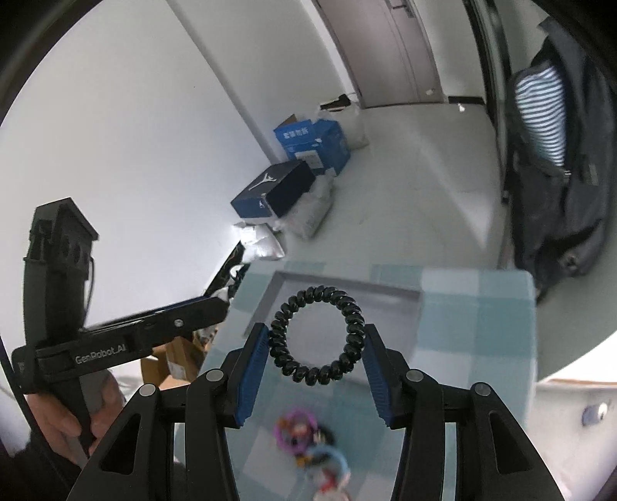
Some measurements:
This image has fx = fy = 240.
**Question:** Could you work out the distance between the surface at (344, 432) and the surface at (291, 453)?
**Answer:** around 6.9 cm

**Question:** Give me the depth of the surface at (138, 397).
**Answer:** around 5.8 cm

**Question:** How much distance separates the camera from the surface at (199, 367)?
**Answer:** around 78.4 cm

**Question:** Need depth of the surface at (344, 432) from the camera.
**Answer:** around 20.7 cm

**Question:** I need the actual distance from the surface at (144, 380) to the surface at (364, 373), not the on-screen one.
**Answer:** around 89.0 cm

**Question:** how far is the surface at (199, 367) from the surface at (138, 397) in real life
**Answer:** around 88.7 cm

